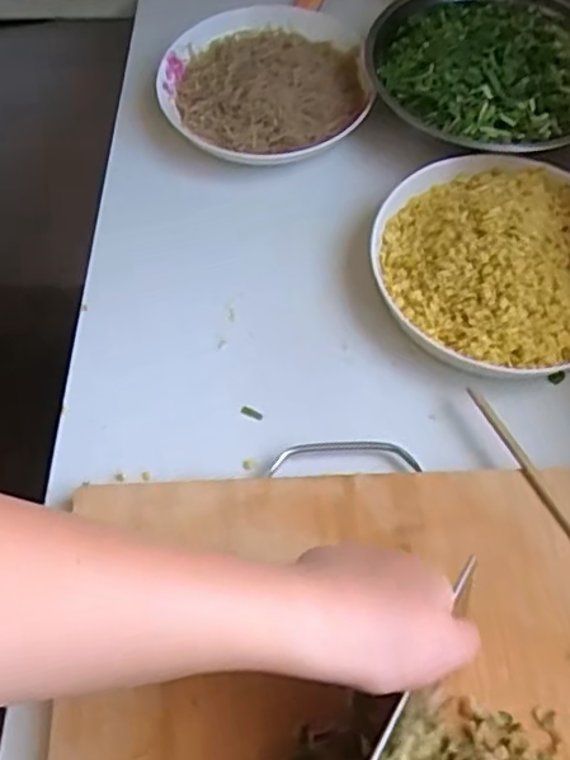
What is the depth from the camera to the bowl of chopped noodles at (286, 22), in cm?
68.9
